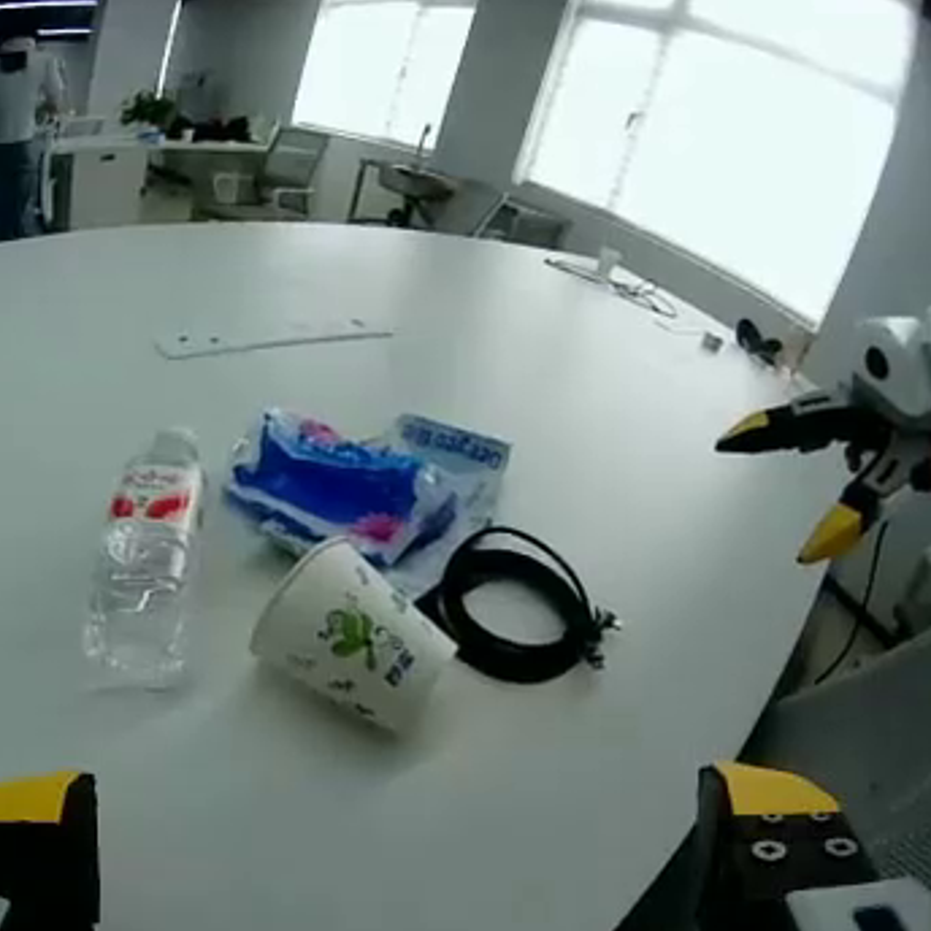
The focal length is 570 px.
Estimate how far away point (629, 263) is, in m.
2.306
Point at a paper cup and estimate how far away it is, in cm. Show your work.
Location: (336, 626)
Edge pixels: (280, 587), (437, 678)
Size in the image = sqrt((437 - 280)^2 + (678 - 587)^2) = 181 px
True size ≈ 8.1 cm
Depth = focal length * true size / size in the image = 570 * 8.1 / 181 = 25.5 cm
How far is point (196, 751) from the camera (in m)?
0.237
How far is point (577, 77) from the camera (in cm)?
213.4
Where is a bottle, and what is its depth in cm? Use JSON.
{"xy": [131, 640], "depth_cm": 24.0}
